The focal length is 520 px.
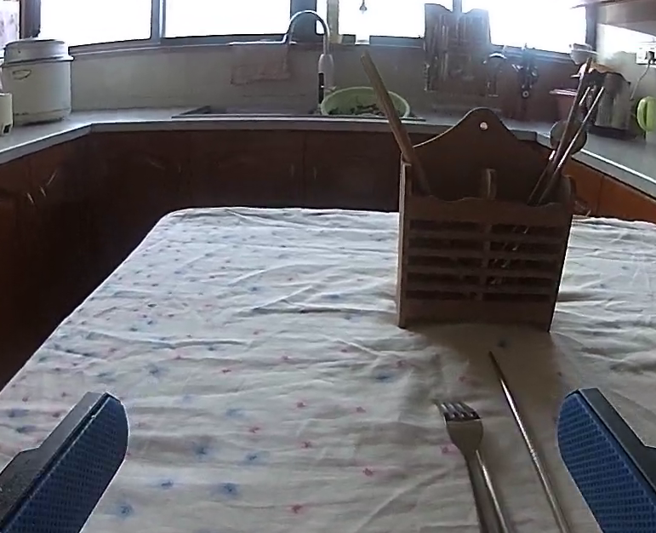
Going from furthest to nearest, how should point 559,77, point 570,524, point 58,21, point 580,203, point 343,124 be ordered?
point 58,21
point 559,77
point 343,124
point 580,203
point 570,524

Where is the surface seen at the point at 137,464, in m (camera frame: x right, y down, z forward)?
(-0.111, 0.116, 0.277)

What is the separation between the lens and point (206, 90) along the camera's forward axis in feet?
6.63

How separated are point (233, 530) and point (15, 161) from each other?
4.073 feet

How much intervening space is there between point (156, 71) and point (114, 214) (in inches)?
29.54

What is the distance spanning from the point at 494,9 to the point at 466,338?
209.2cm

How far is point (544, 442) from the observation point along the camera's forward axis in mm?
301

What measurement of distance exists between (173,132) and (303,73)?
670 millimetres

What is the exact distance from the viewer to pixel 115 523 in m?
0.23

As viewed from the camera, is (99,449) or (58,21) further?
(58,21)

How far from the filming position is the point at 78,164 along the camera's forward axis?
1503 mm

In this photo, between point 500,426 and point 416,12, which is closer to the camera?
point 500,426

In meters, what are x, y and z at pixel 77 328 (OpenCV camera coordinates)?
(-0.220, 0.056, 0.422)

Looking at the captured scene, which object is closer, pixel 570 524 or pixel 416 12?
pixel 570 524

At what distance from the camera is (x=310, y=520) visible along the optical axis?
247mm

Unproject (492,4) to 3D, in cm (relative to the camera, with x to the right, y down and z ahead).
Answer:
(72.3, -114.7, 203.1)

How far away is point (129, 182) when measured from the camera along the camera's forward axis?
1598 millimetres

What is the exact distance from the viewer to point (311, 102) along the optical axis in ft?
6.56

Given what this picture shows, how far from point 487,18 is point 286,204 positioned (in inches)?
43.47

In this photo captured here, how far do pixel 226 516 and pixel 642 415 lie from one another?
11.24 inches

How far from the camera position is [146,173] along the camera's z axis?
1587 millimetres

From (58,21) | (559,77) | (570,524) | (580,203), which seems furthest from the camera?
(58,21)

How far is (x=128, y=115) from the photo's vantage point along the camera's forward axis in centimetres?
177.0
